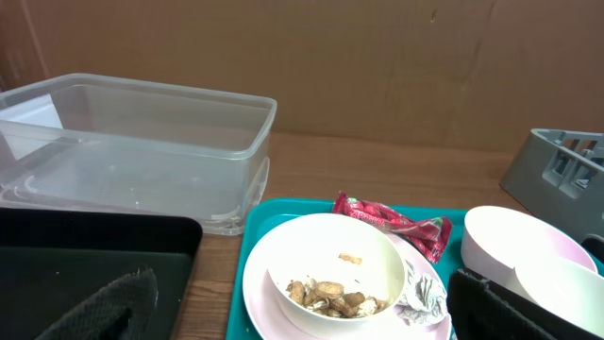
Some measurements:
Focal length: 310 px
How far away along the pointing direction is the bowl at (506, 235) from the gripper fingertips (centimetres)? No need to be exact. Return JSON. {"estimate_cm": 21}
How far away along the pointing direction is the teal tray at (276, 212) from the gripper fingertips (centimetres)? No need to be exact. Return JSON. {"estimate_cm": 25}
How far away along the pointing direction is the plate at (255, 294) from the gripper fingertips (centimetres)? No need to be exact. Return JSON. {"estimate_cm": 12}
